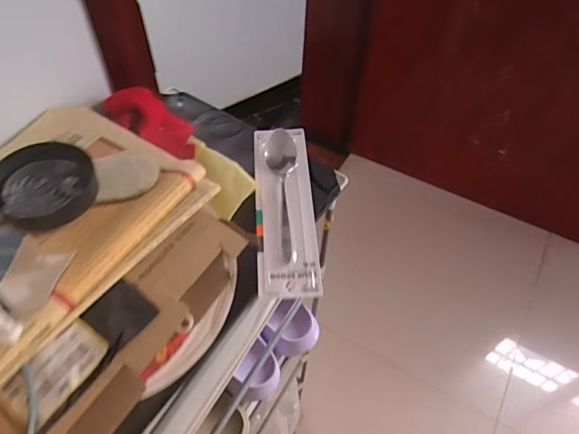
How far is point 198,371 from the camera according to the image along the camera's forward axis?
16.12 inches

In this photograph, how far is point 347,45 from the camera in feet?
5.22

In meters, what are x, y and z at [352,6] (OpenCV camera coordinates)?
(0.208, -0.705, 1.467)

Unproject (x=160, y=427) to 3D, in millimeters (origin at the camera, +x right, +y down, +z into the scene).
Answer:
(-112, 183, 381)

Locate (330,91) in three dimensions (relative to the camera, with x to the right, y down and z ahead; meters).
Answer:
(0.167, -0.518, 1.805)

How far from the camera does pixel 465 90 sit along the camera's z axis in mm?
1746

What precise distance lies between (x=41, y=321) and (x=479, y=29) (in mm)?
1546

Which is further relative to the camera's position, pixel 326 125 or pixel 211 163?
pixel 326 125

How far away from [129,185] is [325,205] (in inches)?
8.46

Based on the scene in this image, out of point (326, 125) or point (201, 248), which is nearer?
point (201, 248)

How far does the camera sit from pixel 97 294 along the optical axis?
371 mm

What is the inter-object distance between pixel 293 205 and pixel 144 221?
0.556 feet

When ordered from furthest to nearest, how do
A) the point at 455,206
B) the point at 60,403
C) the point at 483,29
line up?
the point at 455,206 → the point at 483,29 → the point at 60,403

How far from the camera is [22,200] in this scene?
404 millimetres

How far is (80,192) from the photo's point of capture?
0.41m

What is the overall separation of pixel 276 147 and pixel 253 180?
0.165 feet

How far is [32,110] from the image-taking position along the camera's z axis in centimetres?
53.9

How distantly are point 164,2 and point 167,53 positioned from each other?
24.5 centimetres

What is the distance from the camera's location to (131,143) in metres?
0.48

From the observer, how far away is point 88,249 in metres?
0.39

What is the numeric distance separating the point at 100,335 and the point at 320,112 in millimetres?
1684

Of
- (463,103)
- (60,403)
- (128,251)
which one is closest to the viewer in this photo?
(60,403)
